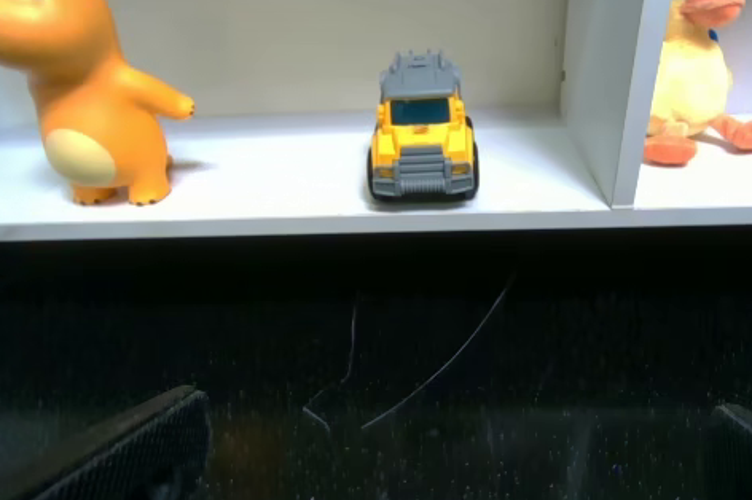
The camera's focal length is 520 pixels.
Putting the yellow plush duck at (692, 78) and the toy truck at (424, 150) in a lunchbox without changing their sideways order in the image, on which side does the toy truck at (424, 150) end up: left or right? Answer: left
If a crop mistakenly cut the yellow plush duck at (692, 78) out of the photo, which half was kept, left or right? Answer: left
